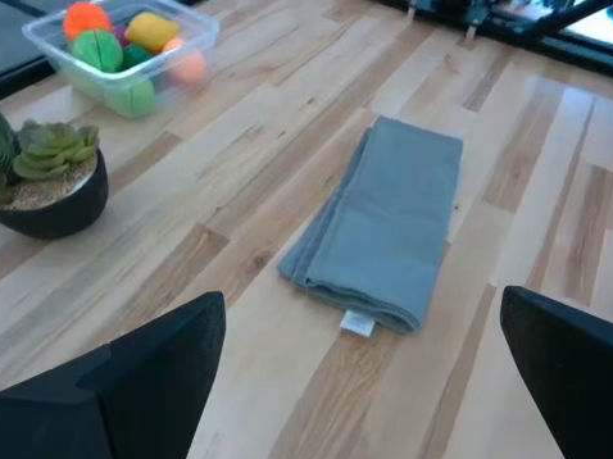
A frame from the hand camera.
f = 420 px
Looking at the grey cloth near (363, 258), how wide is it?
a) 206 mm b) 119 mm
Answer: b) 119 mm
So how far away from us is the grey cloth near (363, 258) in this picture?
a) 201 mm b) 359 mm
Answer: b) 359 mm
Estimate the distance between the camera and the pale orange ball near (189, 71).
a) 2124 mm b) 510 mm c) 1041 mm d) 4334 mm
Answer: b) 510 mm
